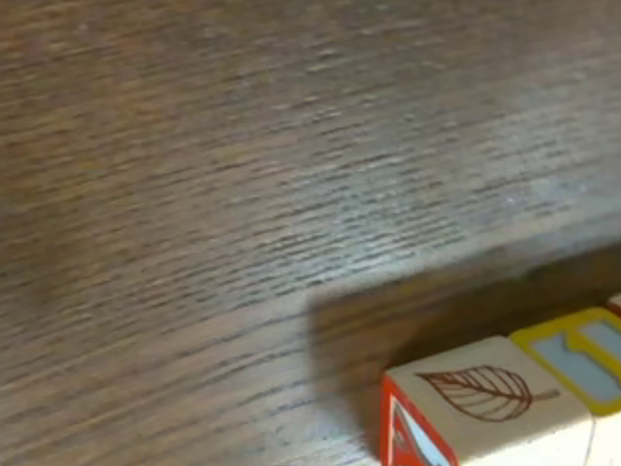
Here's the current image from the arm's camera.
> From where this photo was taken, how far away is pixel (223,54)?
Roughly 9.9 centimetres
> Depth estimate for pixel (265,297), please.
Roughly 12.0 centimetres
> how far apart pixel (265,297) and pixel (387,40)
Roughly 5.0 centimetres
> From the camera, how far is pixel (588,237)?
Roughly 14.9 centimetres
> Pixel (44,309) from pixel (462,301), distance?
Roughly 8.6 centimetres
